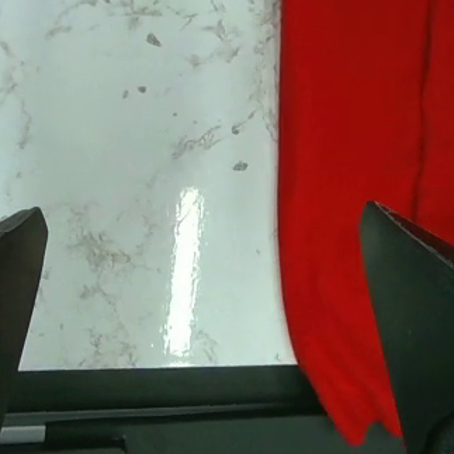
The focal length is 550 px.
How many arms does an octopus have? Eight arms
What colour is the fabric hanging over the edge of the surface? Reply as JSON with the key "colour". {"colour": "red"}
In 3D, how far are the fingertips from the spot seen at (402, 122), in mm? 316 mm from the fingertips.
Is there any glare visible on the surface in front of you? Yes, a bright streak of reflected light shows on the glossy surface.
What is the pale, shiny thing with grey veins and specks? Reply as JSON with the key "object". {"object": "marble-patterned tabletop or countertop"}
